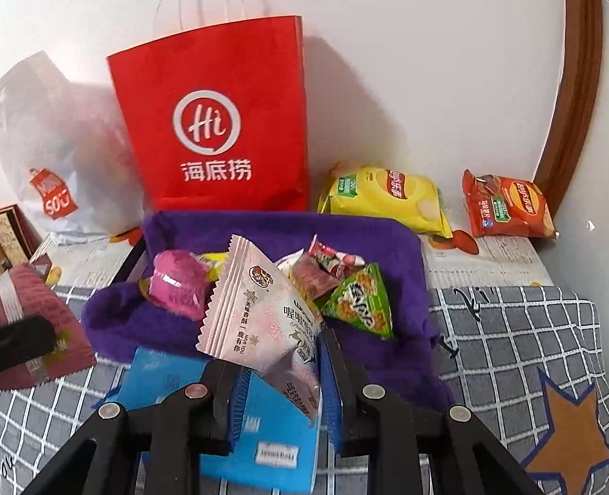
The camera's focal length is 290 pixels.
(1) How far is the plain white wall seen at 420,61 from where the picture was taken? Use mm.
Solution: 330 millimeters
(2) i need the depth for the checked cloth seen at 514,333
Use mm.
Solution: 257 millimeters
(3) Is the blue pack seen at 267,429 further away from the camera than the purple towel seen at 397,244?
Solution: no
